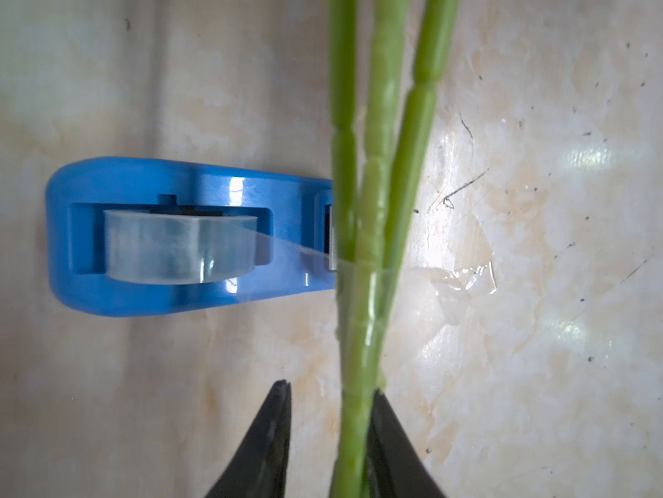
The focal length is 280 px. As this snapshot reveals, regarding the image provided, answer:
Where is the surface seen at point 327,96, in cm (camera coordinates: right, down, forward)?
(-0.3, -7.8, 14.9)

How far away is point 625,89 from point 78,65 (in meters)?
0.318

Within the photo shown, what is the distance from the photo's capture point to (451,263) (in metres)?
0.171

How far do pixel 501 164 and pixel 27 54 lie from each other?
0.830ft

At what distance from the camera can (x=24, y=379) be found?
0.134m

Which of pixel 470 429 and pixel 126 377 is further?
pixel 470 429

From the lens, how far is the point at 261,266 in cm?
11.6

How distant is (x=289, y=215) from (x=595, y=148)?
0.204m

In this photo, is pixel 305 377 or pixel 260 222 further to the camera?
pixel 305 377

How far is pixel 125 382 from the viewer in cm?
14.3

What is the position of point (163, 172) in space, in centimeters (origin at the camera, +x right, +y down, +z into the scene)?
(-5.9, -2.5, 9.4)

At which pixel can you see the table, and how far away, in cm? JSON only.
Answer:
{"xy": [545, 345], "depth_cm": 18.9}

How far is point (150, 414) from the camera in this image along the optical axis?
0.147m

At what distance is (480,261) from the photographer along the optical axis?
0.175m

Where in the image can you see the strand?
(296, 250)

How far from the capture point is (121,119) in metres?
0.131

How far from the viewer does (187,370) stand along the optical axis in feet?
0.486

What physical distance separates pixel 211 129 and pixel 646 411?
1.107ft

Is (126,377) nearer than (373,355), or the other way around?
(373,355)

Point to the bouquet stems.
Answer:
[370,194]
